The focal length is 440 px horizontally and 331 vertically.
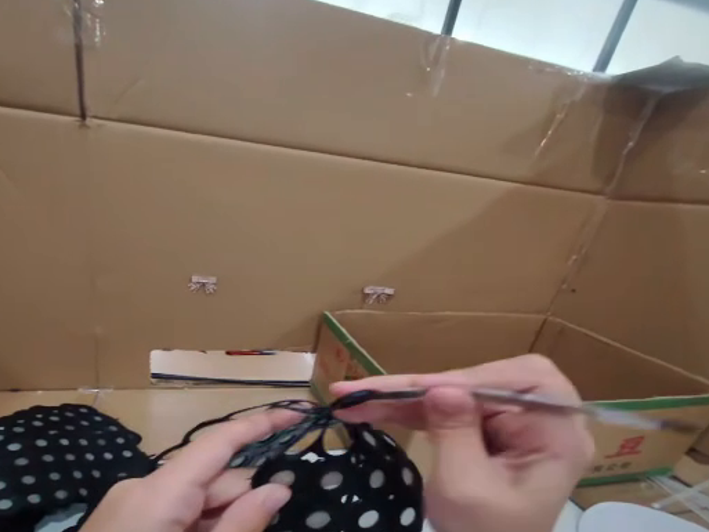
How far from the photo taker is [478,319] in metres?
0.72

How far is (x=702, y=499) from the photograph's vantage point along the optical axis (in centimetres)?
52.9

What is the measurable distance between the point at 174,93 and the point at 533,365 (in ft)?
1.63

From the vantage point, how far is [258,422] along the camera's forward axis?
0.544ft

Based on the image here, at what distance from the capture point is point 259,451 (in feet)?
0.52

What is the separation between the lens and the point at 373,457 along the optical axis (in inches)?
7.29

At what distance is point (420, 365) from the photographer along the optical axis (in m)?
0.70

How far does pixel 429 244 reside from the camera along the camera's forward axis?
0.67 metres

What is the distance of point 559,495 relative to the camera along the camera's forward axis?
0.15 meters

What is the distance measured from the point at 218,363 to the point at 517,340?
0.51 meters

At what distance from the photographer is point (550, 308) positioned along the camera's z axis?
30.03 inches

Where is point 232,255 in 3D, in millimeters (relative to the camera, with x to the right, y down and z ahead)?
(-157, -15, 563)

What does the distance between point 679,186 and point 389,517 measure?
65.9 centimetres

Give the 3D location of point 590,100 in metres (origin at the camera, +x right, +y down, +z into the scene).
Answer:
(0.292, -0.267, 0.648)

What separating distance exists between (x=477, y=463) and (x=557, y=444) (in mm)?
28

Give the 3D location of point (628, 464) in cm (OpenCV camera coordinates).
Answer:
(32.8, 31.7, 52.1)
